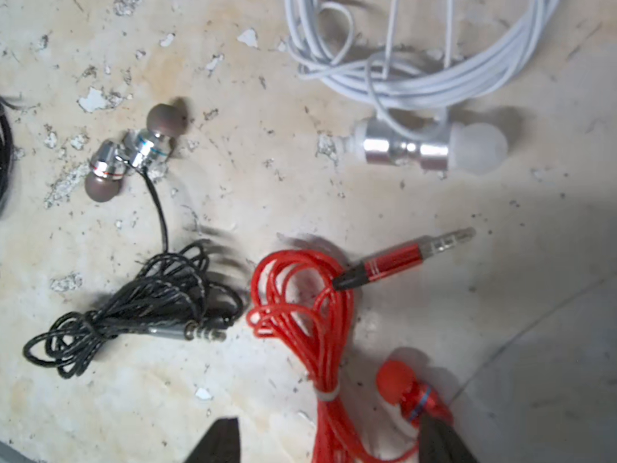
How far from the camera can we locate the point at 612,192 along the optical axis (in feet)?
0.306

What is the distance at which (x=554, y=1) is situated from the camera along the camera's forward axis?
87 millimetres

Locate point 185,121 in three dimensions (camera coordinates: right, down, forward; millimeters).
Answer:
(-44, -38, 139)

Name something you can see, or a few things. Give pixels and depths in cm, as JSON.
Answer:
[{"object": "table", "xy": [581, 244], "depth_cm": 9.7}]

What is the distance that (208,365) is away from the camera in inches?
5.77

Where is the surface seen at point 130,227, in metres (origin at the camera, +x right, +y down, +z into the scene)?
(-0.071, -0.002, 0.155)

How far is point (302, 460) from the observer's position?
135 mm

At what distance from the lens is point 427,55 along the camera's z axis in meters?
0.106

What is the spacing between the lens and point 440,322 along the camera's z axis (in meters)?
0.112

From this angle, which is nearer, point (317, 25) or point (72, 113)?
point (317, 25)

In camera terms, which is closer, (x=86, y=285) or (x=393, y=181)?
(x=393, y=181)

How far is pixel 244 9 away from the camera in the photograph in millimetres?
125

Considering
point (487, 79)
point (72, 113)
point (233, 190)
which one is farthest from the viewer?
point (72, 113)

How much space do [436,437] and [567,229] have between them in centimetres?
5.9

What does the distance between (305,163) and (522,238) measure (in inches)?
2.59

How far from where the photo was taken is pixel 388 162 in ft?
0.354

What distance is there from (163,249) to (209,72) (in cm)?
6.0

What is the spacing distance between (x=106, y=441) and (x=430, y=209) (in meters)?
0.166
